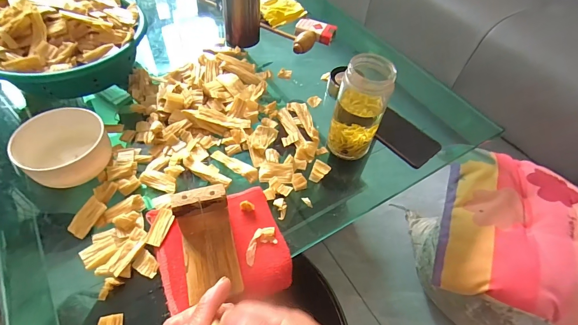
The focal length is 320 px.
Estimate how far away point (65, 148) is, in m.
0.41
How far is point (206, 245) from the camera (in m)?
0.33
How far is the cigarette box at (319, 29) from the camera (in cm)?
69.2
